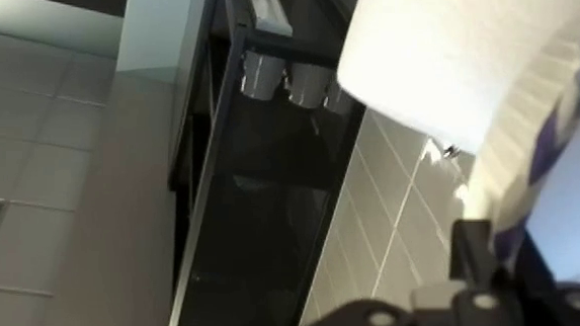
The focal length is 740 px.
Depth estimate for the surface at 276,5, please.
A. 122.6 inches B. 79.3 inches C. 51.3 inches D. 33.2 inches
B

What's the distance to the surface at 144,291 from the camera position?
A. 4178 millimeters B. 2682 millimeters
B

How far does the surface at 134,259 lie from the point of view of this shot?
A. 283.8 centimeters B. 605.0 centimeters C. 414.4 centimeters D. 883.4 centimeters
A

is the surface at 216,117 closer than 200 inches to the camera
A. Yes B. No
A

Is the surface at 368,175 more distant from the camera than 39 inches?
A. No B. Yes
B

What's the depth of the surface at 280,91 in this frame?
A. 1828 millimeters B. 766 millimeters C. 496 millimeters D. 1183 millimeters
A

